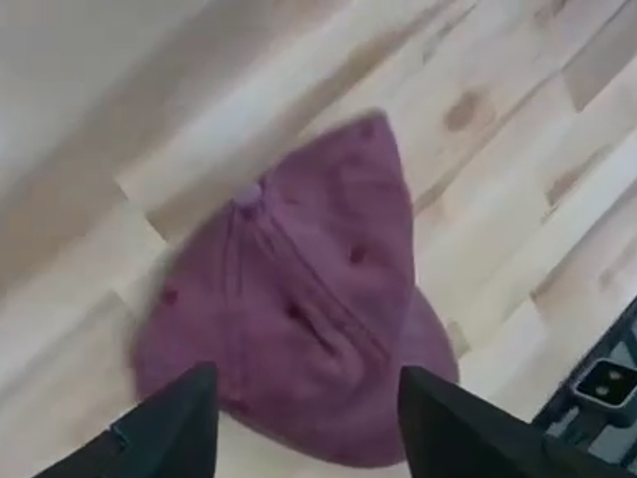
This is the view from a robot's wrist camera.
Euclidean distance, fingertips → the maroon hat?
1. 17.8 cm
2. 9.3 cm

1

